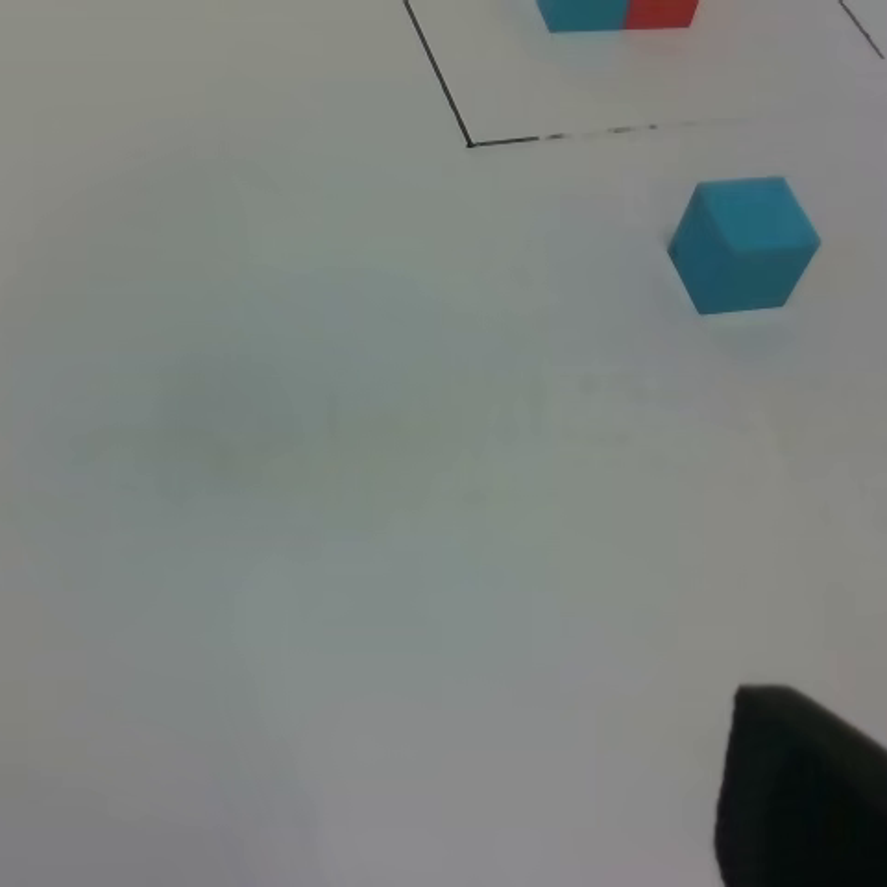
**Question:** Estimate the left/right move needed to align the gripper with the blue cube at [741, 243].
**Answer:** right: 15.9 cm

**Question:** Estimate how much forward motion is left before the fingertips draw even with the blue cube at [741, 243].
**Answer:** 33.7 cm

